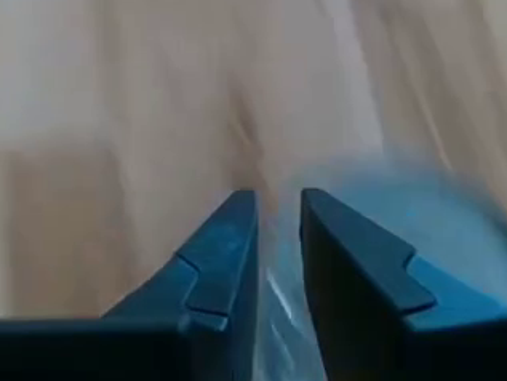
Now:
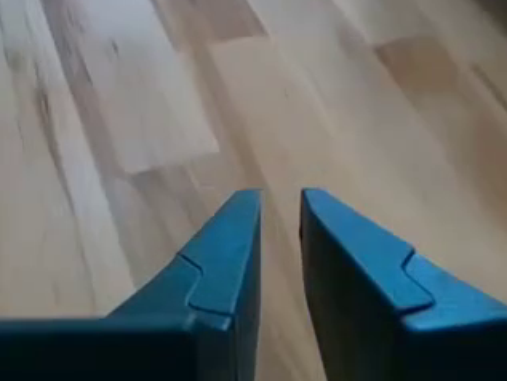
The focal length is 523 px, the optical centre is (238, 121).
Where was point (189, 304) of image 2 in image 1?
on the gripper
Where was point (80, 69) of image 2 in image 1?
out of view
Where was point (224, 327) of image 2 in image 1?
on the gripper
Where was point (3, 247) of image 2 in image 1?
[281, 51]
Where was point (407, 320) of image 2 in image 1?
on the gripper
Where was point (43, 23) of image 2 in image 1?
out of view
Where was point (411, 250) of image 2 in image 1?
on the gripper
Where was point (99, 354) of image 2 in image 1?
on the gripper
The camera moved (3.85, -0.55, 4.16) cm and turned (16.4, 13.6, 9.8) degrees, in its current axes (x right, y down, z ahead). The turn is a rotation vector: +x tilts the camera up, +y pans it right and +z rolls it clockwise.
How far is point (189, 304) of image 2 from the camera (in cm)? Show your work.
Match in image 1: it moves with the camera, so can't triangulate
Depth by eye ≈ 6.0 cm
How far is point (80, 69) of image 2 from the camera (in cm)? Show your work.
Match in image 1: out of view, so can't triangulate
Depth by eye ≈ 19.7 cm
